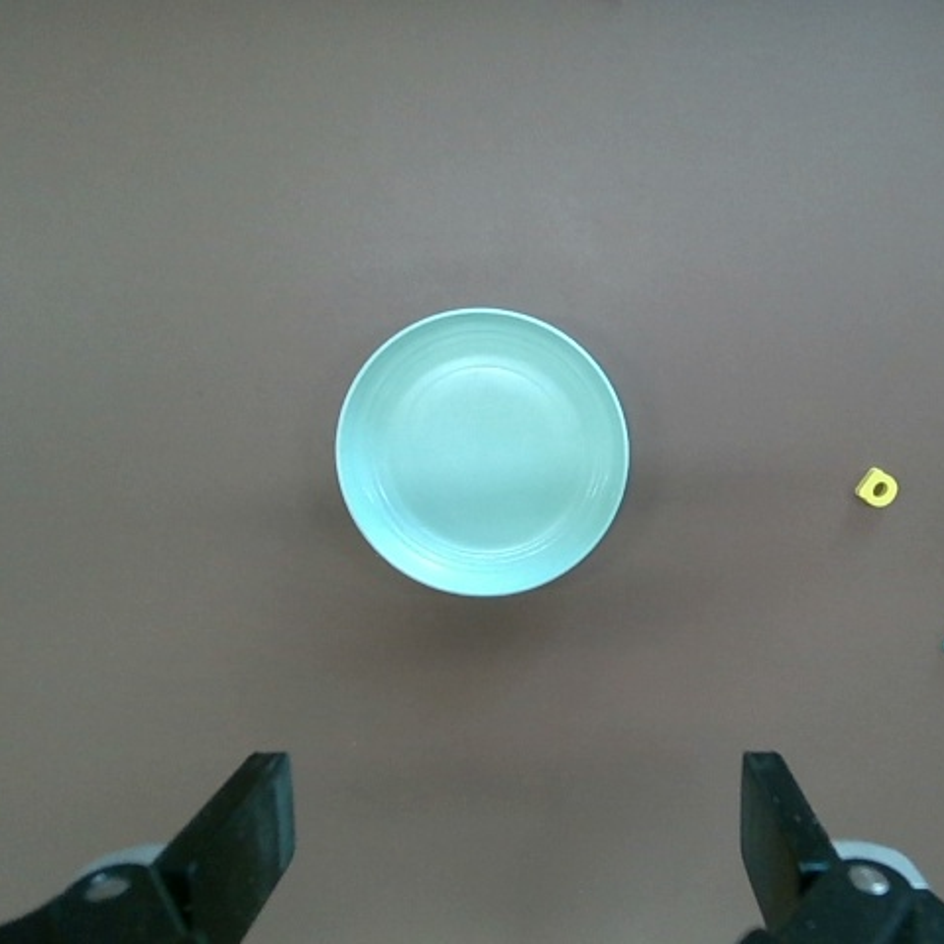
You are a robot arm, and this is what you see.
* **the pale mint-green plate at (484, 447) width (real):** 19.6 cm.
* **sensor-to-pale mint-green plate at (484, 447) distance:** 53.4 cm.
